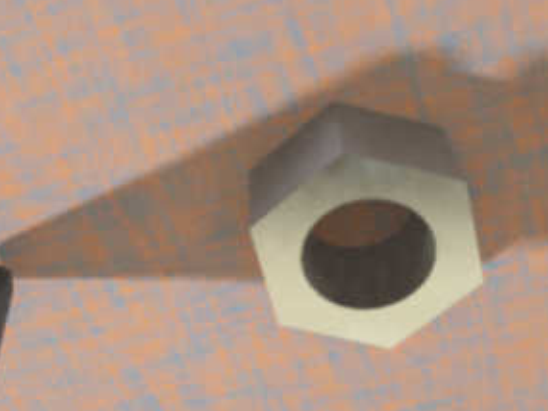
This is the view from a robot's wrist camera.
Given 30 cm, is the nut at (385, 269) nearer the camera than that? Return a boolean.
True
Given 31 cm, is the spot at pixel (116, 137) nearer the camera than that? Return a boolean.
True
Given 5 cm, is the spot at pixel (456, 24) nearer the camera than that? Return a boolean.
False
